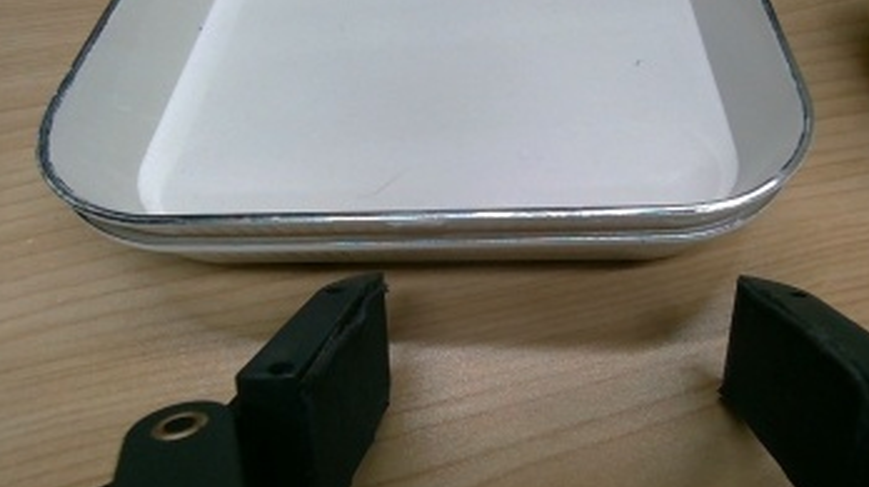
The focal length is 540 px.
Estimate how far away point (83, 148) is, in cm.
11.3
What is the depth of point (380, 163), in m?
0.129
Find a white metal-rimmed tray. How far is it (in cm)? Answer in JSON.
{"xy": [290, 118], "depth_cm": 13.7}
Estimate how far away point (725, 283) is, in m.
0.117
